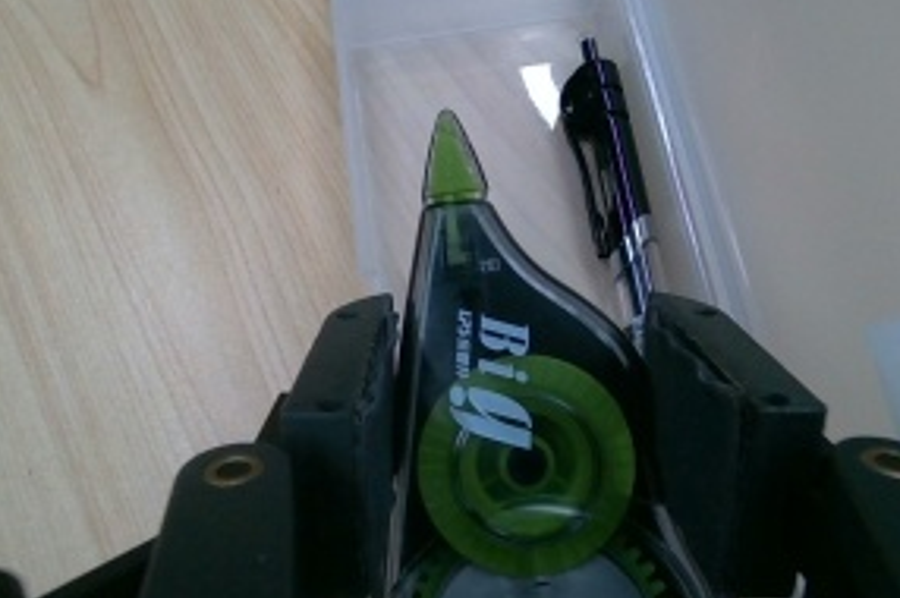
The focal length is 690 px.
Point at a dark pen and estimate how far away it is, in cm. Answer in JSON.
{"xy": [615, 171], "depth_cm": 16.5}
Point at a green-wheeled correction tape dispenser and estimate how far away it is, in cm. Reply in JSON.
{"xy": [505, 394], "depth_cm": 8.9}
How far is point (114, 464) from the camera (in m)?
0.152
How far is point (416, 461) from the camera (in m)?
0.088
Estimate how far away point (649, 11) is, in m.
0.185
